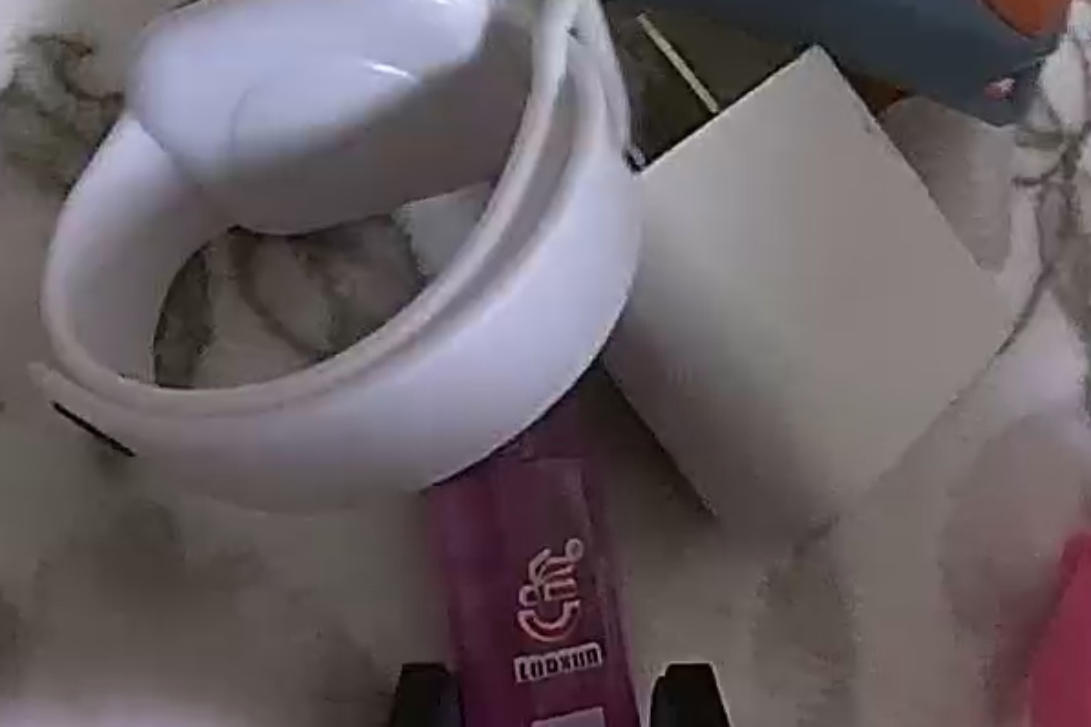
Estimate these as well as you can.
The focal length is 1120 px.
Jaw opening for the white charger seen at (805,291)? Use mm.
About 41 mm, judging by the image.

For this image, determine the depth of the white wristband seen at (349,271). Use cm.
Approximately 12.8 cm.

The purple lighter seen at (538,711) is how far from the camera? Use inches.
Estimated at 4.6 in.

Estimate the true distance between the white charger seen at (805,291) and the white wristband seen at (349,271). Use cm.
Approximately 5.2 cm.

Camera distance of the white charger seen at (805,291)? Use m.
Close to 0.113 m.

